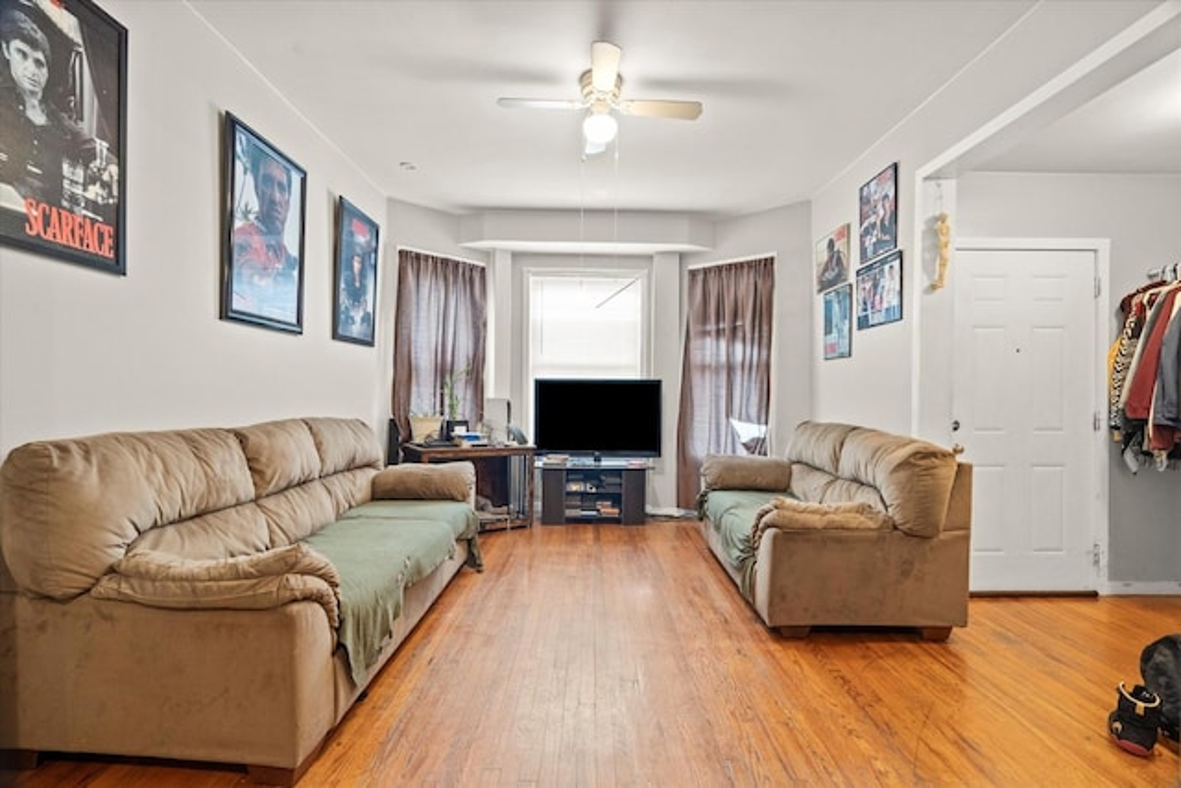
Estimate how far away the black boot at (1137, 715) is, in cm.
211.7
